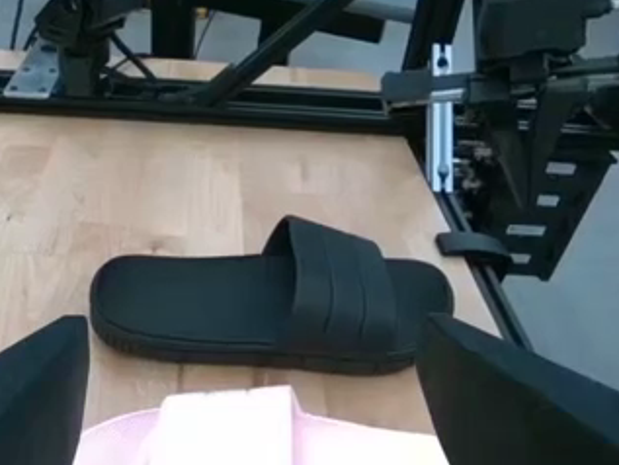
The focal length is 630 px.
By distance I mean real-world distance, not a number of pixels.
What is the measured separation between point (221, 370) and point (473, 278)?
229mm

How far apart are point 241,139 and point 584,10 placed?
368mm

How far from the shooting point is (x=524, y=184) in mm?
448

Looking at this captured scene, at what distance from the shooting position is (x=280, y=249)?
0.463 meters

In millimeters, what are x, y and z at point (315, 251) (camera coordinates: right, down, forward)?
(2, 12, 426)

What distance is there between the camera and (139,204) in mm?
558

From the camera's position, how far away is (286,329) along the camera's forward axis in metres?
0.395

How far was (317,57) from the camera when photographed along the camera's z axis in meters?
0.963

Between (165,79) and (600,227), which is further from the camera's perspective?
(600,227)

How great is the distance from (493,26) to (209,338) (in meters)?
0.261

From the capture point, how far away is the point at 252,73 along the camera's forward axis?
693 mm

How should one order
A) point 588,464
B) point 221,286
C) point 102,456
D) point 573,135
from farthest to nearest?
point 573,135, point 221,286, point 102,456, point 588,464

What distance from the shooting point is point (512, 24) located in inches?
16.01

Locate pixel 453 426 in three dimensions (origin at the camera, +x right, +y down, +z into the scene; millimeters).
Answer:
(21, 29, 99)

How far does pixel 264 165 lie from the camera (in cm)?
64.6

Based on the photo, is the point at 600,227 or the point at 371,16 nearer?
the point at 371,16

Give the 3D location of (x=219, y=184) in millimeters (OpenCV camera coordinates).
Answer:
(-87, -46, 602)

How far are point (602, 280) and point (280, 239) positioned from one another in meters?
1.778

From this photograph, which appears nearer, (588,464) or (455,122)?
(588,464)

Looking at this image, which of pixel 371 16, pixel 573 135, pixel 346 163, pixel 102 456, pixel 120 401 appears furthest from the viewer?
pixel 371 16

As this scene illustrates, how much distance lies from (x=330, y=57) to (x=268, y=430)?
0.747 metres

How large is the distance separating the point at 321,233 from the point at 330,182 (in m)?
0.196

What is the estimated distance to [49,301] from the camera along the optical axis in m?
0.439
